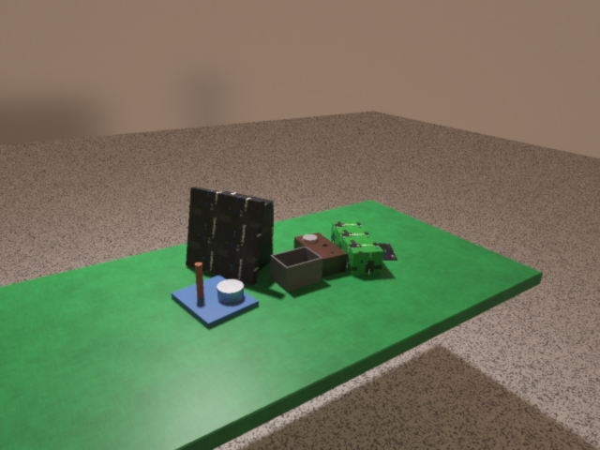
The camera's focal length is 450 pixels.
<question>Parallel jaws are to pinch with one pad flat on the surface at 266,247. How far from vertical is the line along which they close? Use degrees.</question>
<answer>approximately 90°</answer>
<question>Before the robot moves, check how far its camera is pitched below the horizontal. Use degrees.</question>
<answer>approximately 23°</answer>
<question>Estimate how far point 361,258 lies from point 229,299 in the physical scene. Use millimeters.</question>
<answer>approximately 280 mm</answer>
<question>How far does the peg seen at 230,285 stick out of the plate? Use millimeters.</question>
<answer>approximately 21 mm</answer>
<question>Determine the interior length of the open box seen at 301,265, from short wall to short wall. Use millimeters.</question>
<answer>approximately 77 mm</answer>
